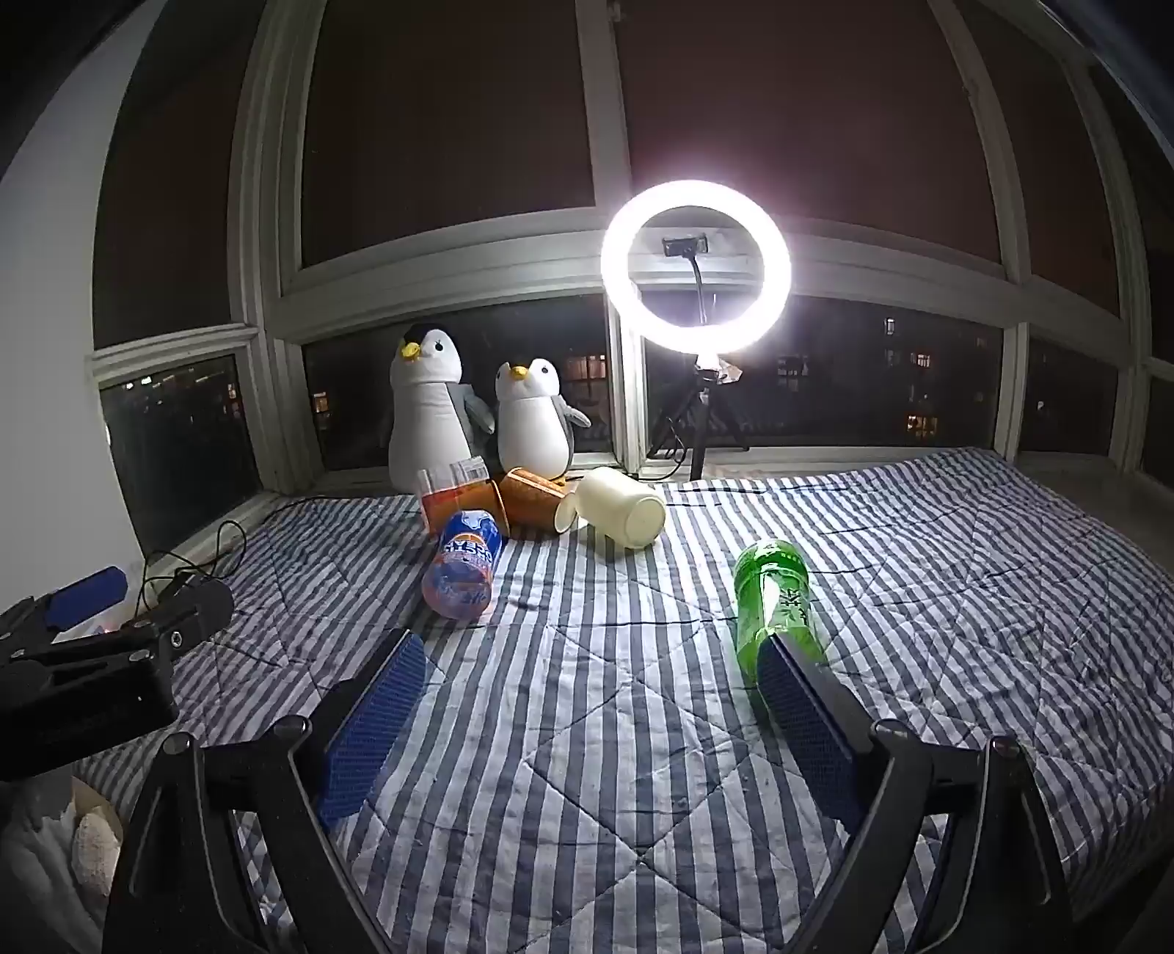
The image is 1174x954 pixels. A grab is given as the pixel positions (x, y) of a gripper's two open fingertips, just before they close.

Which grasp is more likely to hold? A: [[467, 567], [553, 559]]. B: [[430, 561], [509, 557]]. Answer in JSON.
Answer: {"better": "B", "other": "finger_hits_object"}

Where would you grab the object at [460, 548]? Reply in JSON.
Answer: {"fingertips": [[431, 553], [511, 553]]}

